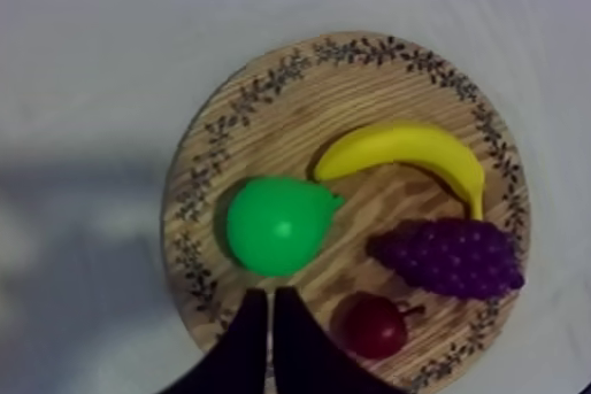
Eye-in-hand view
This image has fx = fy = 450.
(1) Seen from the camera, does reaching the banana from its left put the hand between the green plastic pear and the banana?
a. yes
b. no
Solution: a. yes
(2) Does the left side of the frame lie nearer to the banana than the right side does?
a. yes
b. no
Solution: b. no
